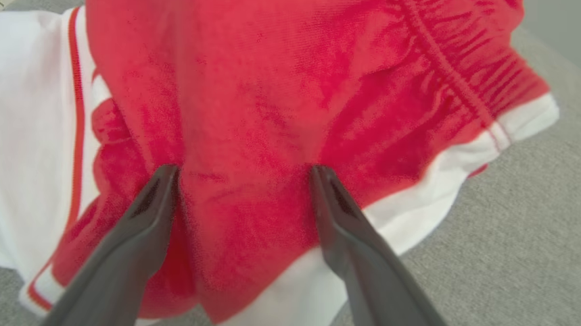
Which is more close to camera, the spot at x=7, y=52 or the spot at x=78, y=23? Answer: the spot at x=7, y=52
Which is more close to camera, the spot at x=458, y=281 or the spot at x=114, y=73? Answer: the spot at x=114, y=73
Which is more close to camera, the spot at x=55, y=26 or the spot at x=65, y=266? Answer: the spot at x=65, y=266
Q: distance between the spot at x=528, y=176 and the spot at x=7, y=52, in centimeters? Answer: 25.4 centimetres
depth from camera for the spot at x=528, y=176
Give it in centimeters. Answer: 19.3 centimetres
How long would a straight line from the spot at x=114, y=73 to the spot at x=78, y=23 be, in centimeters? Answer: 5.6 centimetres
